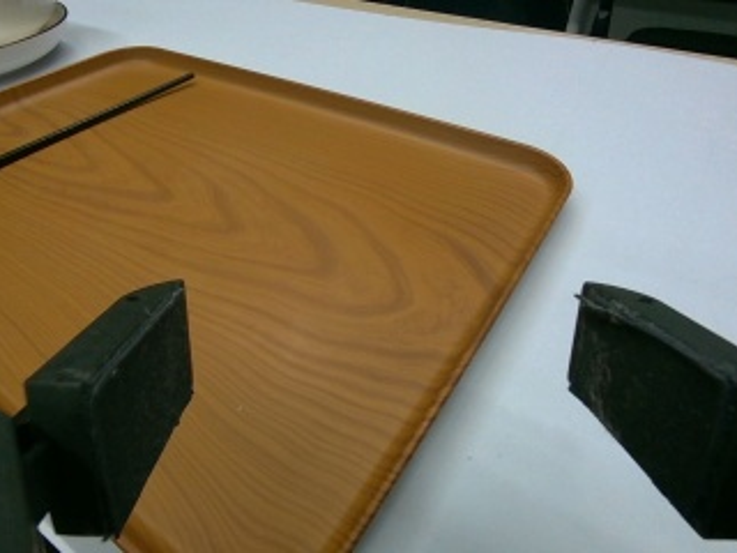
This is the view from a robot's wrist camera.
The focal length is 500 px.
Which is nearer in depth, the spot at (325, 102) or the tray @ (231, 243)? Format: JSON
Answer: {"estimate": "tray @ (231, 243)"}
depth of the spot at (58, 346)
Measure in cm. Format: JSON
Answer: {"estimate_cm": 18.8}
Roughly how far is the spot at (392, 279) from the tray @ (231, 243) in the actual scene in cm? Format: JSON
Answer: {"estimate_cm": 7.9}
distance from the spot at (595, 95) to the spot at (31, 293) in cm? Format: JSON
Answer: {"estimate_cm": 37.6}
